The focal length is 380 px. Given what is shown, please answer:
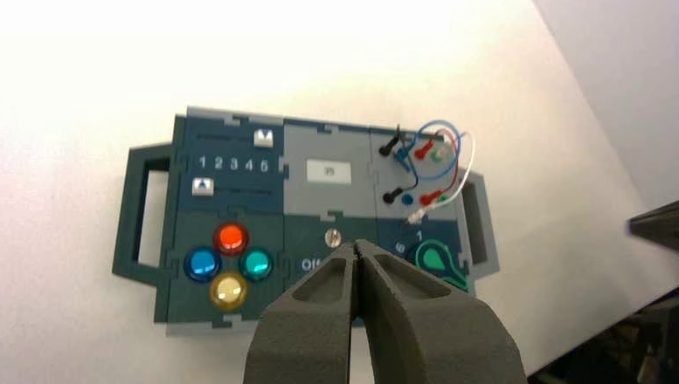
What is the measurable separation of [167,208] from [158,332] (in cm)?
13.9

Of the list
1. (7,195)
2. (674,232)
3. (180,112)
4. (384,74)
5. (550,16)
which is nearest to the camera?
(674,232)

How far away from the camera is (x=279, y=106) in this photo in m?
0.513

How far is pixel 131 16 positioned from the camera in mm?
488

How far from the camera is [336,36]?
0.582 m

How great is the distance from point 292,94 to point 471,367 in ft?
1.618

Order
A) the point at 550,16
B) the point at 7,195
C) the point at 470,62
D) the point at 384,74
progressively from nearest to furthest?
the point at 7,195, the point at 384,74, the point at 470,62, the point at 550,16

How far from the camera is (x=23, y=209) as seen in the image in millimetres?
383

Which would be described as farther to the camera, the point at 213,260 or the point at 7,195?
the point at 7,195

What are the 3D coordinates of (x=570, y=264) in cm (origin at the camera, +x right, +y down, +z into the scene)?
(34.9, 11.0, 57.9)

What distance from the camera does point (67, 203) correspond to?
39.7 centimetres

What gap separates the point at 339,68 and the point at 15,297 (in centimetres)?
47.5

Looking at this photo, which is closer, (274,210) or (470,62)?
(274,210)

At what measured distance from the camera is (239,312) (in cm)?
34.1

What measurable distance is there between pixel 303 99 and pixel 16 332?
40.9 cm

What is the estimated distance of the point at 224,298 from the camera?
1.100 feet

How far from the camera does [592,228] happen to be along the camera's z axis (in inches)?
24.27

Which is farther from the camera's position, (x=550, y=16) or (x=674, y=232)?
(x=550, y=16)

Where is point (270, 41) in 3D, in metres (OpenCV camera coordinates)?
(-0.100, -0.218, 0.542)

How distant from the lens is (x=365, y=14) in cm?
61.4

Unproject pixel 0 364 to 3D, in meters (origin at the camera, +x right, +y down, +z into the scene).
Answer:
(-0.314, 0.160, 0.340)

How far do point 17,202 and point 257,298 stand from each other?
0.907ft

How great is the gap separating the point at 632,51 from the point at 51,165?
0.862 m
